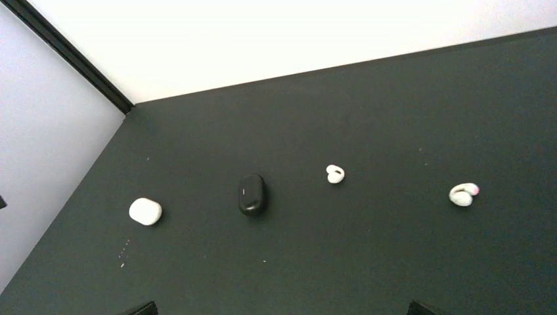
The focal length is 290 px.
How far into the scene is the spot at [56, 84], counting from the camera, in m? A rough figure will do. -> 0.67 m
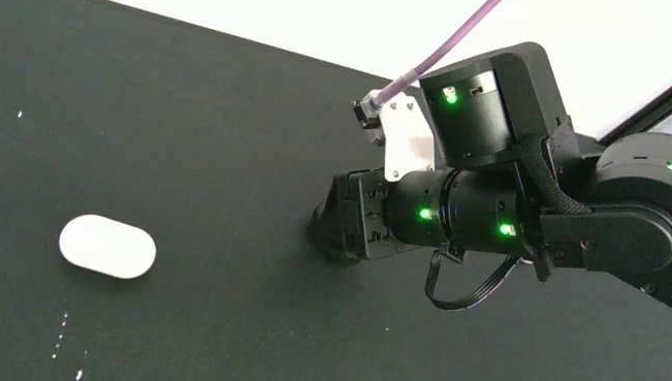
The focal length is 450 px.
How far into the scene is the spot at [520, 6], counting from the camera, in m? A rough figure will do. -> 0.61 m
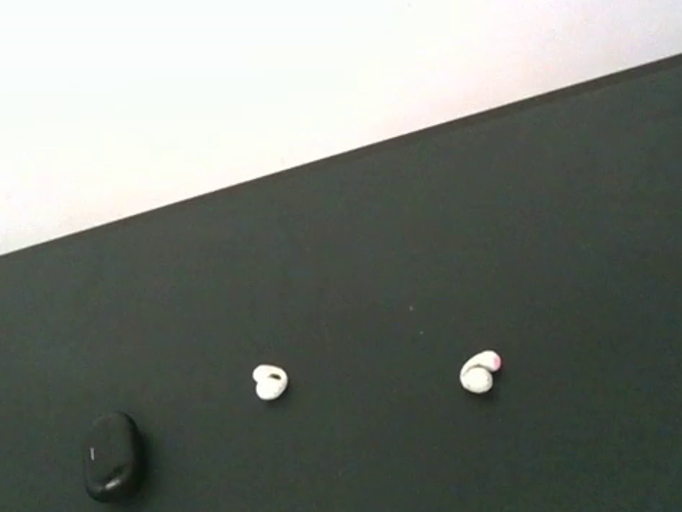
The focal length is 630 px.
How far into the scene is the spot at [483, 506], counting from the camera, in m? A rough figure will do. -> 0.34 m
